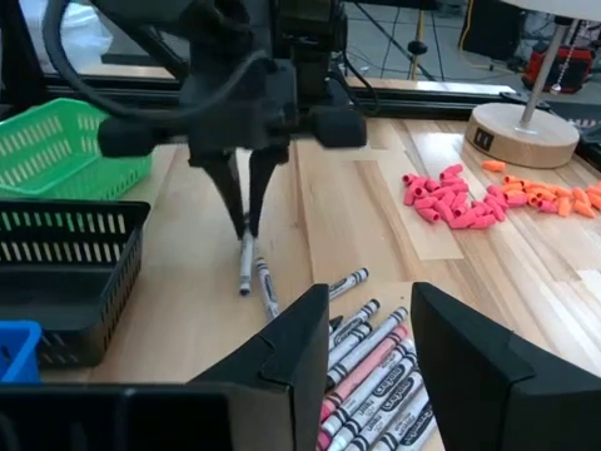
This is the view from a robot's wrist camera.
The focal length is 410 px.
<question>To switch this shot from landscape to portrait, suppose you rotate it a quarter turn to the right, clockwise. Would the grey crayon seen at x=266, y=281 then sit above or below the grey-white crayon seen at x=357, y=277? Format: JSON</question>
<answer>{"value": "above"}</answer>
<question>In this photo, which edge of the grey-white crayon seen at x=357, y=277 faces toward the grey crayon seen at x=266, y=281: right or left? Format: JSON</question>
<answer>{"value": "left"}</answer>
